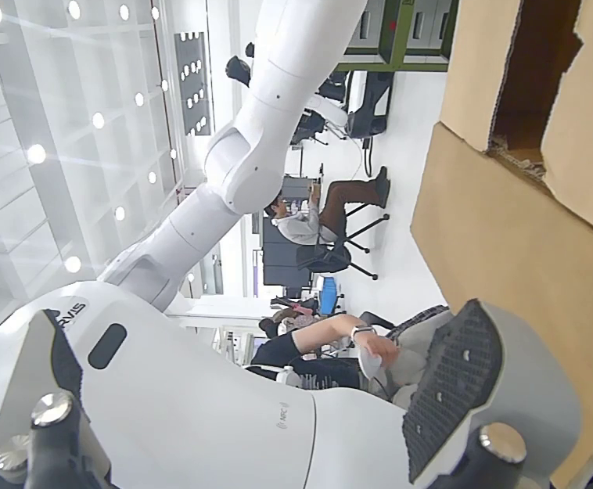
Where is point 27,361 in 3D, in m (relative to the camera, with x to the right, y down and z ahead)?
(-0.071, 0.030, 0.087)

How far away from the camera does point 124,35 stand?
5541 millimetres

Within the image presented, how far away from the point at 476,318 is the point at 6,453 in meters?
0.112

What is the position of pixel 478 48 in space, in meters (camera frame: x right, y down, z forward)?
(0.132, -0.143, 0.299)

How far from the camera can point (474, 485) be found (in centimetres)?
6.1

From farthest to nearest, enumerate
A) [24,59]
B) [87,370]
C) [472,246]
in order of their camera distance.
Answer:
1. [24,59]
2. [87,370]
3. [472,246]

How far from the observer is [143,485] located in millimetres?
343

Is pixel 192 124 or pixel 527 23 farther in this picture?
pixel 192 124

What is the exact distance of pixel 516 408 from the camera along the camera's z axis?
75mm

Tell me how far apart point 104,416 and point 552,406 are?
15.48 inches

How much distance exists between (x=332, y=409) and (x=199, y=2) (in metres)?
7.156

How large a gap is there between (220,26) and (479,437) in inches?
281.96

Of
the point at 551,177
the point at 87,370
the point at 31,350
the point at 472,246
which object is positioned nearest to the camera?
the point at 31,350

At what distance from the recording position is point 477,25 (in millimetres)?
299

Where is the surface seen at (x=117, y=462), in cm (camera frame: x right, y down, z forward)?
(-18.3, 22.2, 33.5)

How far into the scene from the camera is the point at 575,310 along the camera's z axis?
0.185 metres

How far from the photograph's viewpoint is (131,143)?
5.766 metres

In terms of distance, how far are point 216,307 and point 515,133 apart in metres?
5.917

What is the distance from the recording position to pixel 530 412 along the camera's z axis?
2.92 inches

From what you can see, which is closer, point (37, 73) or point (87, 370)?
point (87, 370)

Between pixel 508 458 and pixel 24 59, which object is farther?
pixel 24 59

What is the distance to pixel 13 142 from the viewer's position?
154.16 inches

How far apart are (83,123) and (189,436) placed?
5.541m
